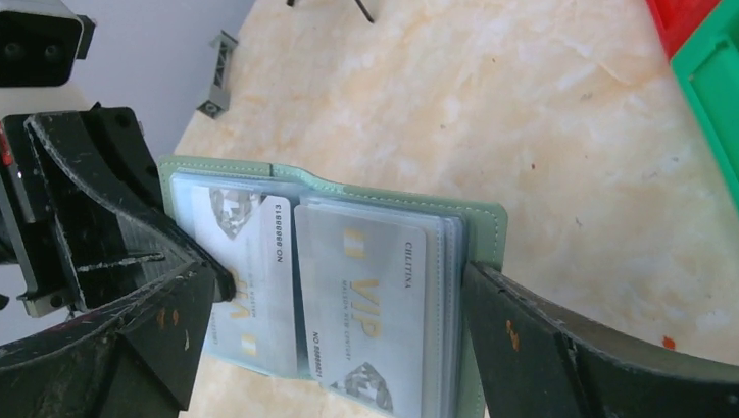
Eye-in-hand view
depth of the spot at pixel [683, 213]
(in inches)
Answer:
9 inches
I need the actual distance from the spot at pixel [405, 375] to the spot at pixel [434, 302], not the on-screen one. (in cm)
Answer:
4 centimetres
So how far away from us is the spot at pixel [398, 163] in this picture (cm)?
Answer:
36 centimetres
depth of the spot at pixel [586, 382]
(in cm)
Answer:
7 centimetres
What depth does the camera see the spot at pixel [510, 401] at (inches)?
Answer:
4 inches
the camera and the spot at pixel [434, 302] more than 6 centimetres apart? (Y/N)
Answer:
Y
